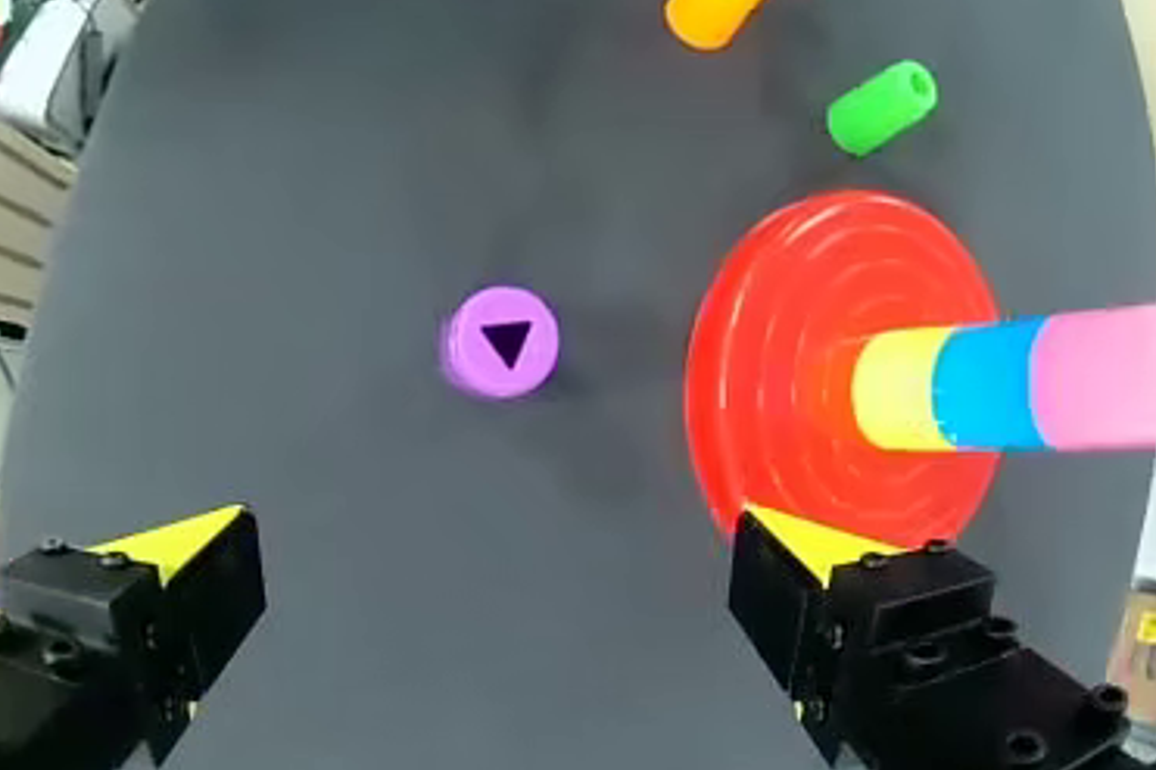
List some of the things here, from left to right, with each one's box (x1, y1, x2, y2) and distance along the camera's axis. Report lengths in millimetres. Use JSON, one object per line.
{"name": "purple cylinder", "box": [439, 287, 561, 399], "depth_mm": 190}
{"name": "red plate", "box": [685, 190, 997, 549], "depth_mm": 234}
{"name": "green cylinder", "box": [826, 59, 938, 156], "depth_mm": 233}
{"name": "yellow cup", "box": [851, 327, 953, 452], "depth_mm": 211}

